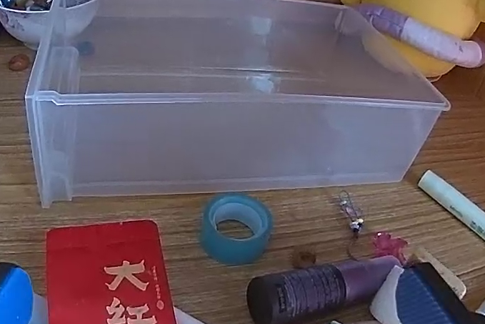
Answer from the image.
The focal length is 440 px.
### If you index the photo as a matrix with rows counted from the top, does the blue tape roll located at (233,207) sit in a later row than the dark purple bottle located at (292,297)?
No

### Going from the top of the image toward the bottom, which do you get to later: the blue tape roll or the dark purple bottle located at (292,297)?
The dark purple bottle

